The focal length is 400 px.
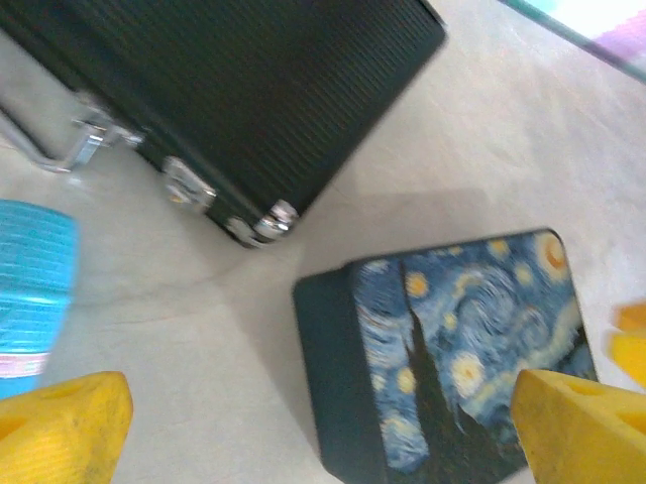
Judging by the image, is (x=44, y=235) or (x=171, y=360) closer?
(x=44, y=235)

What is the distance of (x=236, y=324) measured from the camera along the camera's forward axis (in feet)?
0.764

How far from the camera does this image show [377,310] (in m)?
0.188

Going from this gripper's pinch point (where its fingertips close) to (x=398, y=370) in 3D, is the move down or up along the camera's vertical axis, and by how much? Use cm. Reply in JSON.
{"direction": "down", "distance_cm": 2.5}

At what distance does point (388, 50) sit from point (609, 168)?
1.219ft

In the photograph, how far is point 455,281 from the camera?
21.4 cm

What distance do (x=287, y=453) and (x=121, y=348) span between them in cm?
11.2

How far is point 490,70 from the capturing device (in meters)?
0.391

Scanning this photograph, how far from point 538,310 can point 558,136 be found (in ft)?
0.889

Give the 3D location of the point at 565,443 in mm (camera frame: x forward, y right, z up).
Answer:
(75, 48, -38)

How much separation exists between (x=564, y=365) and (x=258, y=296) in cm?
19.3

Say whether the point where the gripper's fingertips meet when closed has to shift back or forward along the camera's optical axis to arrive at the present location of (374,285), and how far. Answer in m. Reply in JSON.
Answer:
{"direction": "forward", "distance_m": 0.098}

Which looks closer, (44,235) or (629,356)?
(44,235)

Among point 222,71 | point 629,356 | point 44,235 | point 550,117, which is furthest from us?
point 550,117

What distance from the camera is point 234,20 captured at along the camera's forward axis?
0.195 m

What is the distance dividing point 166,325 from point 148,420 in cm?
4.9

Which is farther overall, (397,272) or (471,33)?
(471,33)

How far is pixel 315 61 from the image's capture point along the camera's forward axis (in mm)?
212

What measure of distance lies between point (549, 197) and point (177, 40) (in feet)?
1.215

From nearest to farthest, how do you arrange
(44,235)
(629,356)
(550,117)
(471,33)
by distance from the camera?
(44,235)
(629,356)
(471,33)
(550,117)

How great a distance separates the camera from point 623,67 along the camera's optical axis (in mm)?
550

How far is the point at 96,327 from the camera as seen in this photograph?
0.658 feet

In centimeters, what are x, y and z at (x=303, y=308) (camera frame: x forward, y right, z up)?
(23.7, -0.8, -3.9)

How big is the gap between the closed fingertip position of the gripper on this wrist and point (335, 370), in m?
0.119

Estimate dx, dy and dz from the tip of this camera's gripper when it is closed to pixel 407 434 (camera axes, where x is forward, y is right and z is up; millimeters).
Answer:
(91, 41, -54)

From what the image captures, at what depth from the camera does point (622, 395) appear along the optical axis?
0.075 m

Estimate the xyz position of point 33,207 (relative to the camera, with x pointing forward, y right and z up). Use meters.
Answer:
(0.165, -0.119, 0.015)
